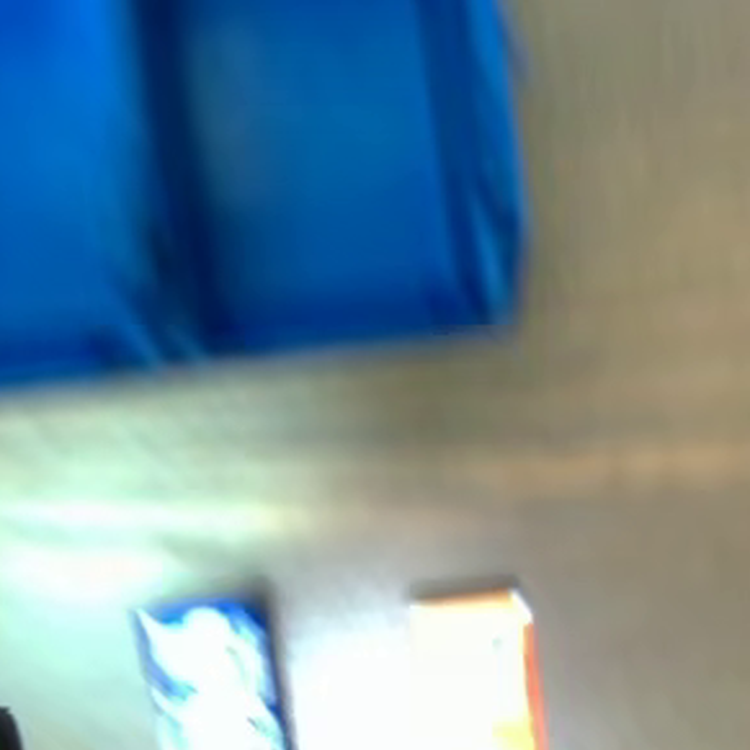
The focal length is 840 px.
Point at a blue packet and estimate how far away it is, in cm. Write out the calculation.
Location: (217, 725)
Opposite edges: (159, 738), (291, 713)
Size in the image = sqrt((291 - 159)^2 + (738 - 713)^2) = 134 px
Real size: about 4.3 cm
Depth = focal length * real size / size in the image = 840 * 4.3 / 134 = 27.0 cm
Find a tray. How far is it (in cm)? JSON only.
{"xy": [52, 176], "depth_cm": 26.9}
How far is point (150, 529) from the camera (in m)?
0.273
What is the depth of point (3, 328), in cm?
26.5
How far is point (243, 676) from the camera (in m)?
0.271
